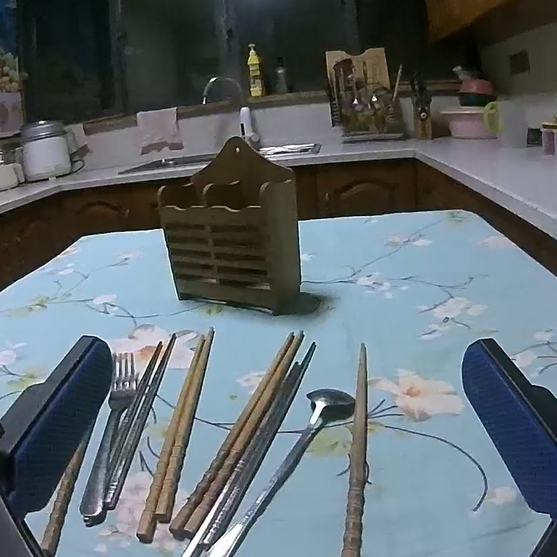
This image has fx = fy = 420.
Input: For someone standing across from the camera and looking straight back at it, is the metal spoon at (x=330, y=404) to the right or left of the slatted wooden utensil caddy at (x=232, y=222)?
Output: left
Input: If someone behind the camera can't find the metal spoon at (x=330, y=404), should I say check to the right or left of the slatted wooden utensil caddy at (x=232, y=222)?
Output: right
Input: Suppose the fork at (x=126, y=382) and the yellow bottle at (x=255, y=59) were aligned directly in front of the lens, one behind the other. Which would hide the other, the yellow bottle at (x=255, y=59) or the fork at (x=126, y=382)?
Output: the fork
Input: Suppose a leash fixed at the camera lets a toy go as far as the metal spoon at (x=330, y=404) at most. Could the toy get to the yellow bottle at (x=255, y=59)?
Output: no
